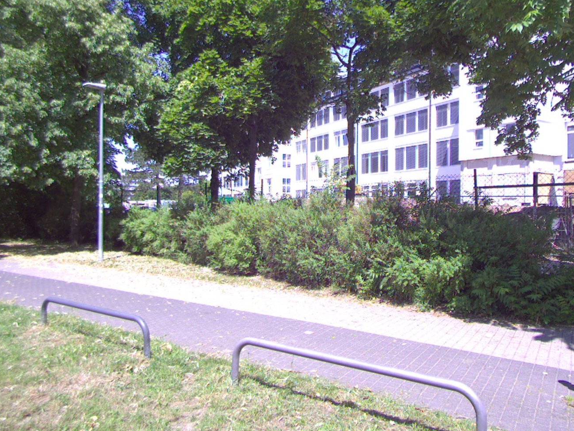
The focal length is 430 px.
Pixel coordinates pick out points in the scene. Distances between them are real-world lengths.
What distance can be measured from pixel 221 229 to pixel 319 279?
8.78ft

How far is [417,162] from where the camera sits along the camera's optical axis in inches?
1991

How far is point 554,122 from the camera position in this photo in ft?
119

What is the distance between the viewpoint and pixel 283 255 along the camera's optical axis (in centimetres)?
845

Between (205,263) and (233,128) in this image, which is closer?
(205,263)

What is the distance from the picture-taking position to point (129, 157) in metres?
66.7

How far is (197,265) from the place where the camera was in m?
10.4

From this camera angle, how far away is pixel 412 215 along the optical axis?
26.2 ft

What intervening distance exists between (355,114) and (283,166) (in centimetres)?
6555

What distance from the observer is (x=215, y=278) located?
8856 millimetres

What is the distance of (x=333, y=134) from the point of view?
65477 mm

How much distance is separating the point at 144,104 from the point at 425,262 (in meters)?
9.71

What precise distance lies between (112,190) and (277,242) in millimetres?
7464

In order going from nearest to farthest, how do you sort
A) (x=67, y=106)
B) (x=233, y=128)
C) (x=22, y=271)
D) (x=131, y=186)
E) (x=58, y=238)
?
(x=22, y=271), (x=67, y=106), (x=233, y=128), (x=58, y=238), (x=131, y=186)

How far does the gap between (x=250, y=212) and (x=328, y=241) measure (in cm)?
191

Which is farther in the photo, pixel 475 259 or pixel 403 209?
pixel 403 209

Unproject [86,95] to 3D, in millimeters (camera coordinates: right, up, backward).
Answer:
(-5499, 3175, -12042)

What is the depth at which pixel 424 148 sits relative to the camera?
161 ft

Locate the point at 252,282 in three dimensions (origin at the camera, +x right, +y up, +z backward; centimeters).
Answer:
(-67, -125, -850)

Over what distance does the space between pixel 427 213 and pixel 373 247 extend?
43.1 inches

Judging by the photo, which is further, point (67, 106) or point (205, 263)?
point (67, 106)

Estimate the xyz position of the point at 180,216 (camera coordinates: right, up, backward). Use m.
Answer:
(-2.88, -0.02, -11.84)

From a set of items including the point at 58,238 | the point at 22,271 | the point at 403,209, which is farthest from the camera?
the point at 58,238
